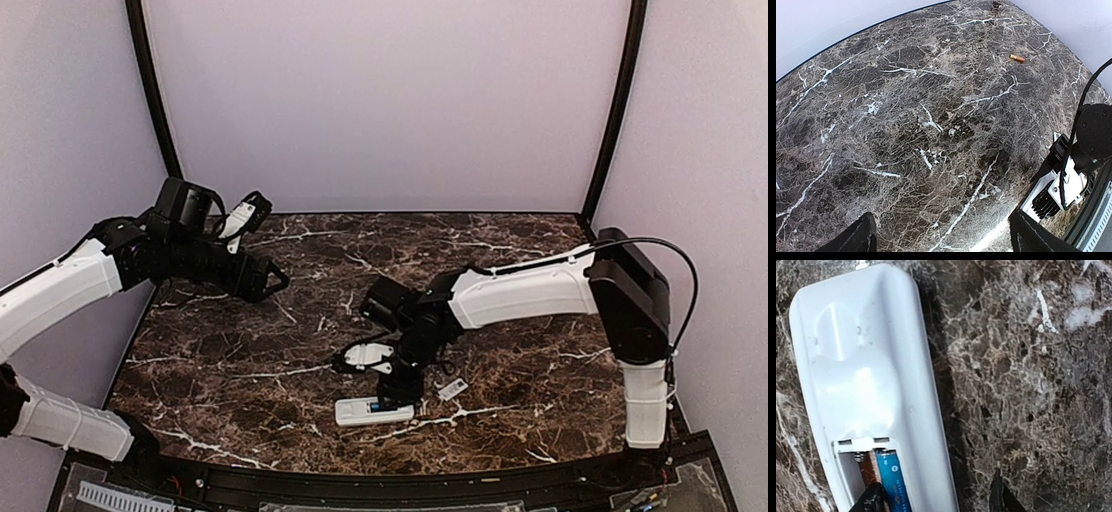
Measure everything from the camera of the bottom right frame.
[request] How far in the gripper's pointing direction does the slim white plastic remote control at (868, 388) lie beyond the fingertips? (in mm)
[reply] about 6mm
[request] In this wrist-cam shot, is the slim white plastic remote control at (868, 388) on the left or the right side of the fingers?
[reply] left
[request] What distance separates the blue label at (897, 502) from the camera? (in mm)
[reply] about 87mm
[request] The blue label at (897, 502) sideways from the fingers: how far? (in mm)
[reply] left by 14mm
[request] From the hand camera, give the slim white plastic remote control at (868, 388)'s vertical offset from the gripper centerline. (in mm)
[reply] up by 44mm
